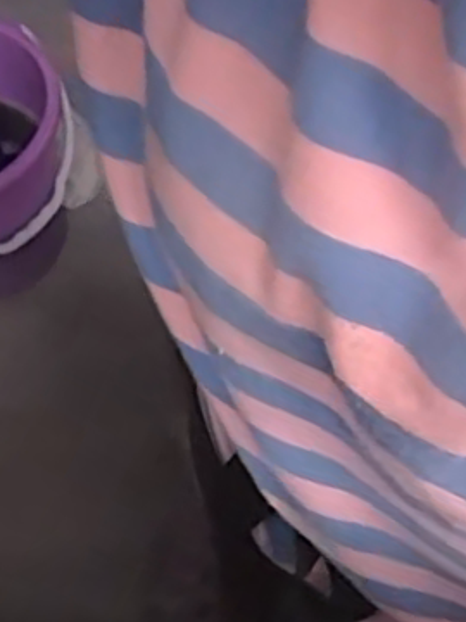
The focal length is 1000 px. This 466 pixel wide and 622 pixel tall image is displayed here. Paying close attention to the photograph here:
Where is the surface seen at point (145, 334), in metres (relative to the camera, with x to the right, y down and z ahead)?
(-0.127, 0.034, 1.450)

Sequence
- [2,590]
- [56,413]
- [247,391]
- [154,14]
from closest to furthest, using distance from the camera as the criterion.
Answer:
1. [154,14]
2. [247,391]
3. [2,590]
4. [56,413]

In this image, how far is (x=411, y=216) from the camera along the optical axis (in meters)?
0.217

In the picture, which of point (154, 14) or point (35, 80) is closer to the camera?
point (154, 14)

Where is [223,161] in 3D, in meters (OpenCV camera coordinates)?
(-0.002, -0.036, 0.244)

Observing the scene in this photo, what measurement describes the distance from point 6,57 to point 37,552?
655 mm

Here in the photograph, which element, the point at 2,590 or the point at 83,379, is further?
the point at 83,379

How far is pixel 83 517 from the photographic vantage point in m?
1.335

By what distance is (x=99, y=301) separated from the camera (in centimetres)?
147.0

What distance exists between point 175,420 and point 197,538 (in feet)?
0.588

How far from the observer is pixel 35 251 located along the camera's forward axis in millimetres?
1507

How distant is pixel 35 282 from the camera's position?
4.890 ft

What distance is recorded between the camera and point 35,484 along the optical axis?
1.351 m

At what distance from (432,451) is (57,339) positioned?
48.69 inches

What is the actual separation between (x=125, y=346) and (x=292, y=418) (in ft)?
3.788

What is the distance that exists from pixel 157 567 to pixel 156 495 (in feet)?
0.340

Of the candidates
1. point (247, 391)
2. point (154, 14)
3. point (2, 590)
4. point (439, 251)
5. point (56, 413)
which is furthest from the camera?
point (56, 413)

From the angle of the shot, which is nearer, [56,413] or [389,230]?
[389,230]

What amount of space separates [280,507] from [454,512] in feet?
0.419

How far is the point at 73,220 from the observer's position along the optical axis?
153.5 centimetres

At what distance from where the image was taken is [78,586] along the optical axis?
4.199 feet

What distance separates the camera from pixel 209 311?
0.287 m

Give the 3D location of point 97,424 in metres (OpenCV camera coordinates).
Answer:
(-0.191, 0.159, 1.397)
